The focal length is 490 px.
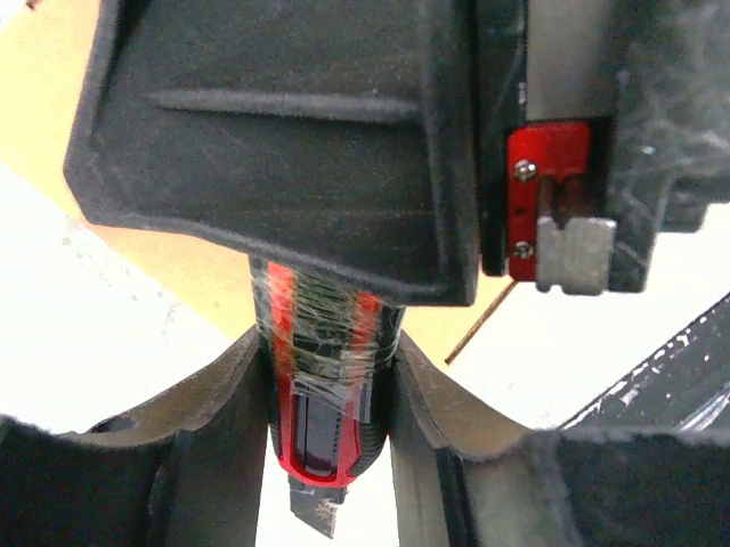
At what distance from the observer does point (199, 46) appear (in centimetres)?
6.7

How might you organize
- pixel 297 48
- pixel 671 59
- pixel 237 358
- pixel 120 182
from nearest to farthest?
1. pixel 671 59
2. pixel 297 48
3. pixel 120 182
4. pixel 237 358

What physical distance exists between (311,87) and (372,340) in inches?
2.30

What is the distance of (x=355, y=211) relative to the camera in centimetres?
7.0

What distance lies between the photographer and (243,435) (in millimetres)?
94

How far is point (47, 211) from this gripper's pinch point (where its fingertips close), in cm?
21.7

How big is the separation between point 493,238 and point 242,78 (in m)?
0.040

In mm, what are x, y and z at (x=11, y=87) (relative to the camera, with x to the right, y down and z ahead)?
(-153, -81, 208)

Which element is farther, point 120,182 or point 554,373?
point 554,373

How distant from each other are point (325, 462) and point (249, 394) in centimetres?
5.0

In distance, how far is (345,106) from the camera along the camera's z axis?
6.1 cm

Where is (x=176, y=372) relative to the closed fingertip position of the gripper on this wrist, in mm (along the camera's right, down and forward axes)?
(-106, 42, 148)

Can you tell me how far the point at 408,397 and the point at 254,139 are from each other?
0.053m

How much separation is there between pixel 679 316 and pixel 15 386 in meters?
0.445

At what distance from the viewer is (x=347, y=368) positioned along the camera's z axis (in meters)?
0.111

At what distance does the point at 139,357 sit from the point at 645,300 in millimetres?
345

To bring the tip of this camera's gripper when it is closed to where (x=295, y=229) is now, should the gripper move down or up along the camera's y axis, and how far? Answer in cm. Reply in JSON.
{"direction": "up", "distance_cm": 2.5}

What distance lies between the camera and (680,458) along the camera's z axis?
0.108 ft

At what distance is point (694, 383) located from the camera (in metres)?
0.373

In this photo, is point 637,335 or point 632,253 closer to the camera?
point 632,253

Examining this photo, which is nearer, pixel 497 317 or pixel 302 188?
pixel 302 188

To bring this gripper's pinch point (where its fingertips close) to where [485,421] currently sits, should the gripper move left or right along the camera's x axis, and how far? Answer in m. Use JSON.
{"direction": "right", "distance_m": 0.029}

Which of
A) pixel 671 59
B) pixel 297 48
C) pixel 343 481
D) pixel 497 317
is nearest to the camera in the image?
pixel 671 59

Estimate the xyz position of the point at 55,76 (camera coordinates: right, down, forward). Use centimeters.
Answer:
(-13.5, -8.6, 21.0)

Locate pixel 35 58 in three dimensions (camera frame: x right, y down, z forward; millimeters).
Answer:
(-142, -93, 208)

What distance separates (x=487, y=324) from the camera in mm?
335

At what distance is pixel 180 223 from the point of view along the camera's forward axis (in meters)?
0.083
